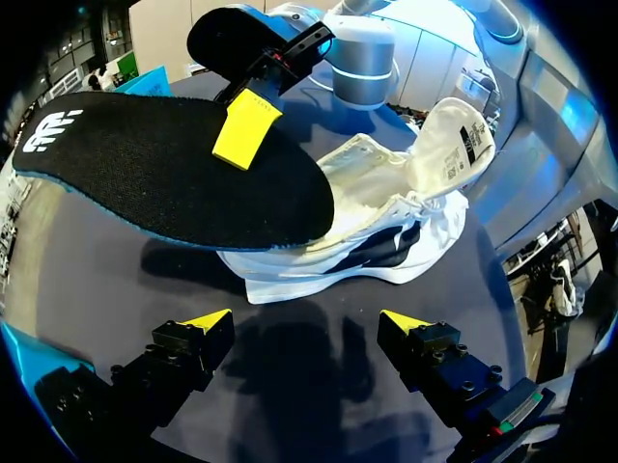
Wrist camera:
What's the depth of the spot at (349, 241) in this frame?
(A) 12.9 centimeters
(B) 7.6 centimeters
-> A
What's the depth of the spot at (279, 270) in this frame?
(A) 45.2 centimeters
(B) 8.1 centimeters
(C) 25.5 centimeters
(D) 14.4 centimeters
-> D
What's the depth of the spot at (462, 323) in this frame?
(A) 49.5 centimeters
(B) 18.2 centimeters
(C) 30.0 centimeters
(D) 81.7 centimeters
-> B
What's the depth of the spot at (382, 208) in this frame?
(A) 3.0 centimeters
(B) 6.0 centimeters
(C) 12.0 centimeters
(D) 1.5 centimeters
-> C
What's the depth of the spot at (405, 307) in this frame?
(A) 10.3 centimeters
(B) 19.3 centimeters
-> B
What's the depth of the spot at (471, 296) in this frame?
(A) 6.1 centimeters
(B) 11.0 centimeters
(C) 19.9 centimeters
-> C
If I'm looking through this camera, how far away is the spot at (277, 115)?
(A) 16.6 centimeters
(B) 9.9 centimeters
(C) 46.9 centimeters
(D) 27.9 centimeters
-> B
